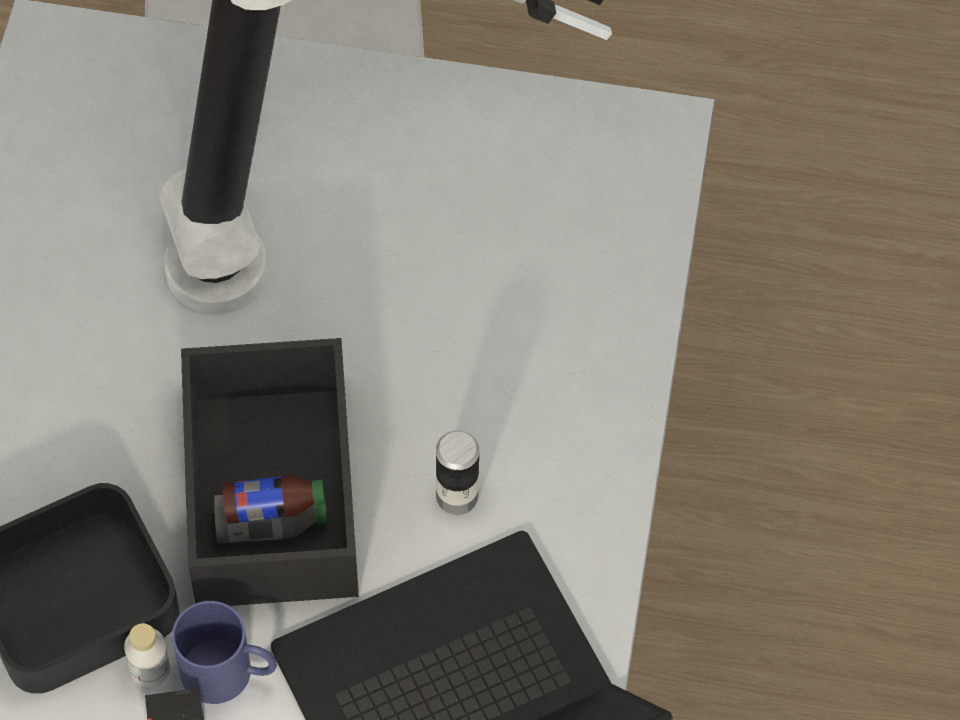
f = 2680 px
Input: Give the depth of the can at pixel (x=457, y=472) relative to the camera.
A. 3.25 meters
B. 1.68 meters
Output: A
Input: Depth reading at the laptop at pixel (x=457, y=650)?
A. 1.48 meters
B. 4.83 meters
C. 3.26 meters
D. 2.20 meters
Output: C
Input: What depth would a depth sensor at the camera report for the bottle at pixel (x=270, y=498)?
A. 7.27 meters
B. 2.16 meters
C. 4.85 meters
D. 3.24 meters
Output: D
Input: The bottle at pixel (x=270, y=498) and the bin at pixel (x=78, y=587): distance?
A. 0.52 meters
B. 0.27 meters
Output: B
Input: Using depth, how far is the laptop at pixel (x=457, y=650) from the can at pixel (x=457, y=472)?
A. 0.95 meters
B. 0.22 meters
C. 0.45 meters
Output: B
